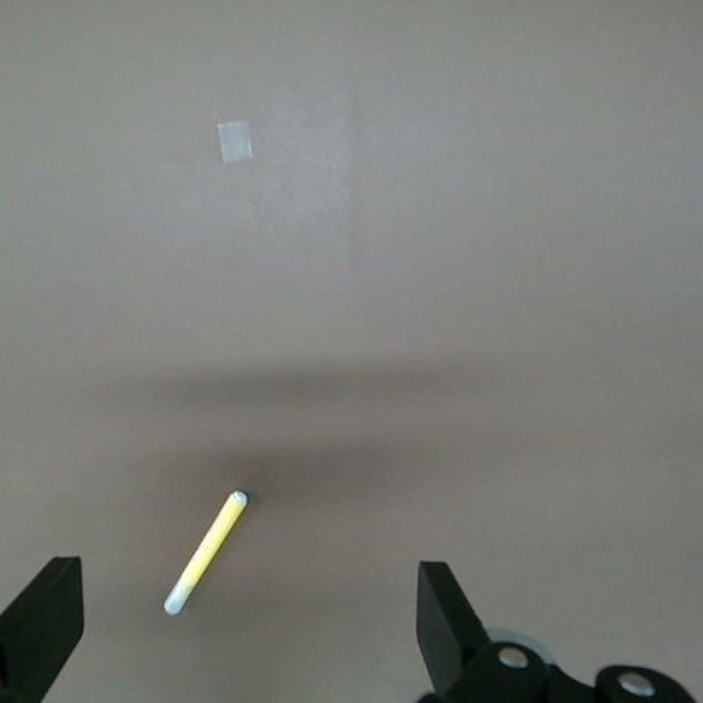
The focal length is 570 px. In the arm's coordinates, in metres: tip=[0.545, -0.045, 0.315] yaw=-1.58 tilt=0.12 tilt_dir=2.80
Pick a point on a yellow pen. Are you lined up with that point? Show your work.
Yellow pen: at (205, 554)
Where the gripper would land: (289, 356)
Error right in the image ≈ -0.077 m
Error up in the image ≈ -0.175 m
Image right, in the arm's axes = (cos(yaw), sin(yaw)) = (cos(-1.58), sin(-1.58)) = (-0.009, -1.000)
Image up, in the arm's axes = (-sin(yaw), cos(yaw)) = (1.000, -0.009)
Move = error right × image right + error up × image up = -0.077 × (-0.009, -1.000) + (-0.175) × (1.000, -0.009) = (-0.174, 0.079) m
Goal = tip + move = (0.545, -0.045) + (-0.174, 0.079) = (0.371, 0.034) m
Length of the move = √((-0.174)² + 0.079²) = 0.191 m
Lined up (within 0.02 m)? 0.191 ≥ 0.02, so no
